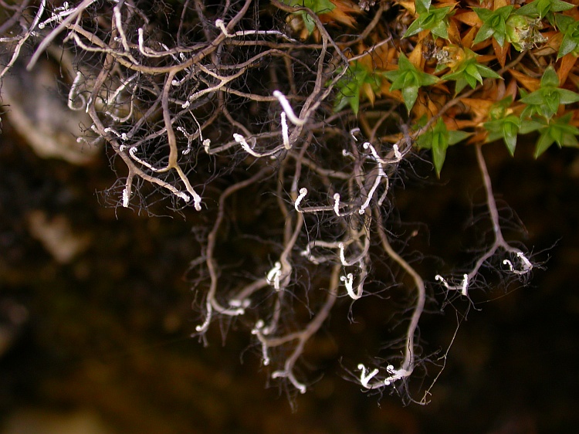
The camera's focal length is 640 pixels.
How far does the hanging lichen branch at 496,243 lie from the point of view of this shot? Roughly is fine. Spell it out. six centimetres
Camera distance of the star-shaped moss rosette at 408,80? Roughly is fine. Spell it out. five centimetres
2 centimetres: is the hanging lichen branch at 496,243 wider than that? no
